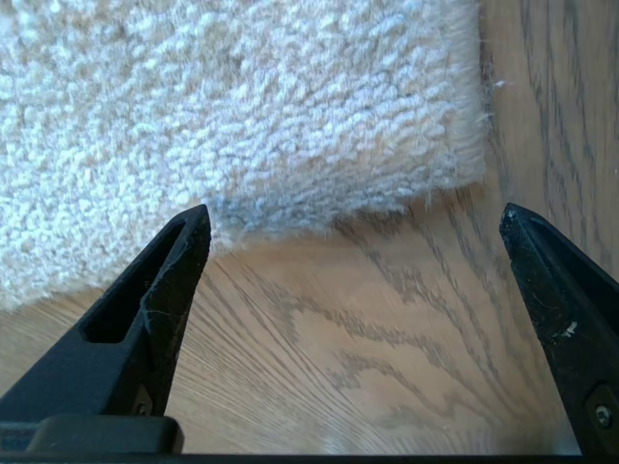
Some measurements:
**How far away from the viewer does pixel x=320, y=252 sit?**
171 mm.

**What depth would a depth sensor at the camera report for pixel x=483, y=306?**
206 mm.

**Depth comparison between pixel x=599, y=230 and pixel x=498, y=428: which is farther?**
Pixel x=498, y=428.

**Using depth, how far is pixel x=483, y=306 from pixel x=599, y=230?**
65 mm.

